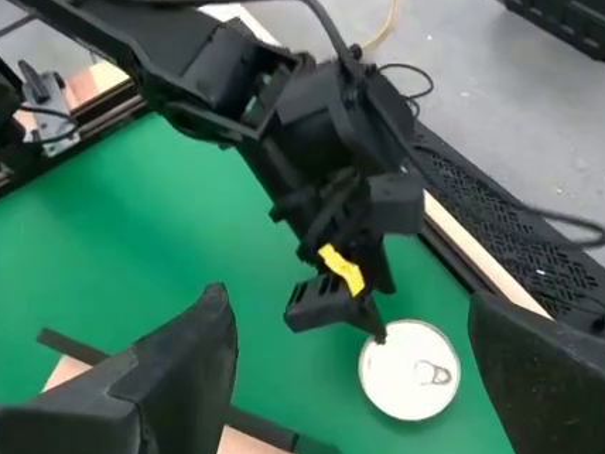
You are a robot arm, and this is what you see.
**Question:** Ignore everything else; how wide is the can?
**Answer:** 3.4 inches

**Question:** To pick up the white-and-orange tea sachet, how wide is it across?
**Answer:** not in view

